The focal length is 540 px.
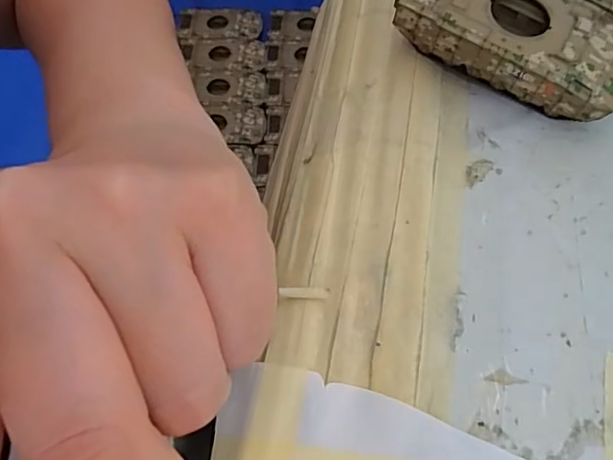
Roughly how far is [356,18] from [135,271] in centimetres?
18.3

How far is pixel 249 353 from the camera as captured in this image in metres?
0.121

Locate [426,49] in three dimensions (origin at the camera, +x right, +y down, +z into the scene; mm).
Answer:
(51, -77, 221)

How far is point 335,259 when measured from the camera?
18.5cm

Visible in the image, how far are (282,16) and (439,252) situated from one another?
1.753ft

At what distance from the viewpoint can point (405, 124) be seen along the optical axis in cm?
20.9

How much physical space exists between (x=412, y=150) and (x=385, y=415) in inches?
3.81

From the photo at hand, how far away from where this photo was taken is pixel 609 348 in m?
0.171

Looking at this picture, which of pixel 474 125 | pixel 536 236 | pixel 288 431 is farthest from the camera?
pixel 474 125

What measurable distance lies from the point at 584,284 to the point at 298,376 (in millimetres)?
104

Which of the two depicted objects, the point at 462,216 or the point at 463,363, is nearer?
the point at 463,363

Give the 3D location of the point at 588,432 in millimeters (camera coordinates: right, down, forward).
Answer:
(86, 62, 160)

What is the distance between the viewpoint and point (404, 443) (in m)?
0.161

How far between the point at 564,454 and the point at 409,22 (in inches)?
6.41

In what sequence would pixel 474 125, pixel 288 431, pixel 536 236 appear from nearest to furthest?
pixel 288 431 < pixel 536 236 < pixel 474 125

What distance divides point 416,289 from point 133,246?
0.104 meters

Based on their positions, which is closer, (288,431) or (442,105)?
(288,431)

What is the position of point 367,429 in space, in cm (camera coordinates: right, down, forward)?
(1.9, 6.0, 16.4)

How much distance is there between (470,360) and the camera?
0.569ft

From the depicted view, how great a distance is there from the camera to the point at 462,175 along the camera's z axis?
0.205 meters

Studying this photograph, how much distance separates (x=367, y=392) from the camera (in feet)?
0.552

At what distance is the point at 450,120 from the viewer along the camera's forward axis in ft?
0.710

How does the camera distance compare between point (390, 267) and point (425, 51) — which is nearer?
point (390, 267)
